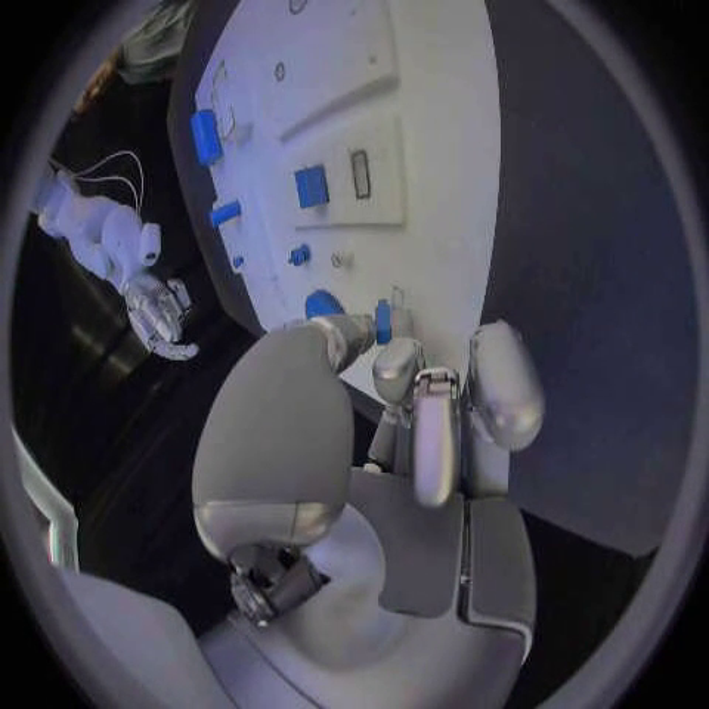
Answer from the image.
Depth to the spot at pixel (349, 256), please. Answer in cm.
Depth: 16.3 cm.
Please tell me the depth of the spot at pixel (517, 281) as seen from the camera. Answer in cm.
Close to 9.7 cm.
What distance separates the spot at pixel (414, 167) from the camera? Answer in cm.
That's 9.2 cm.
